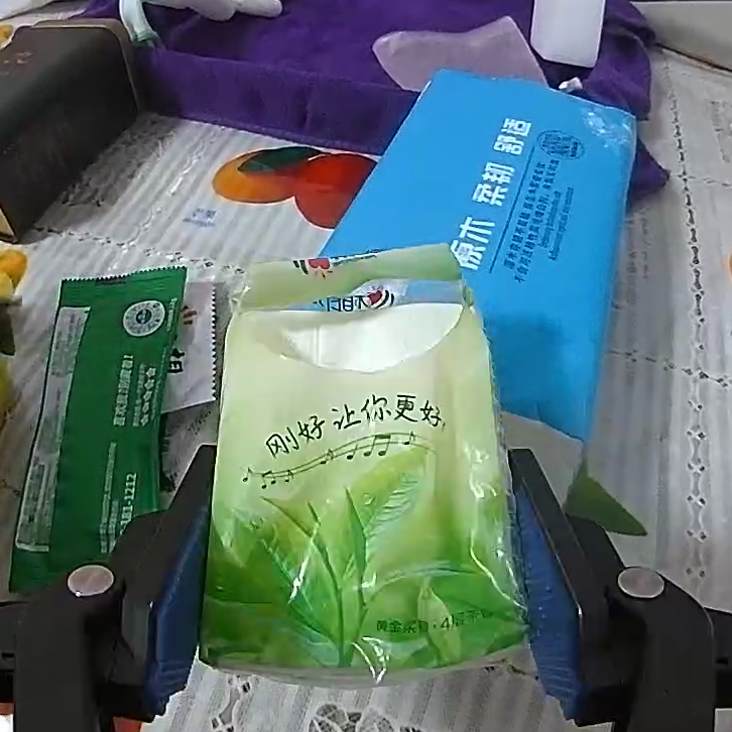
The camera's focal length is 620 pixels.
Confirm or deny: the green tissue pack seen at <361, 562> is wider than 1 inch.
Options: No | Yes
Yes
Distance of the green tissue pack seen at <361, 562> from the lens?
Options: 2.4 inches | 3.6 inches | 7.9 inches | 5.3 inches
3.6 inches
